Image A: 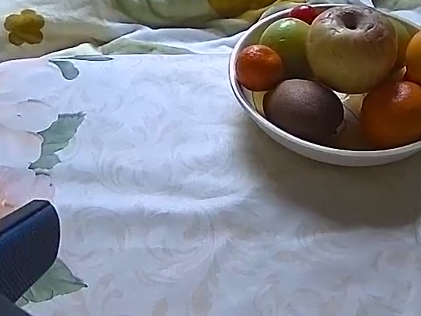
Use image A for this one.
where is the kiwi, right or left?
right

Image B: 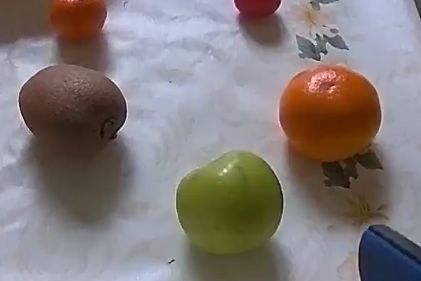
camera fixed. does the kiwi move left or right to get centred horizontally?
right

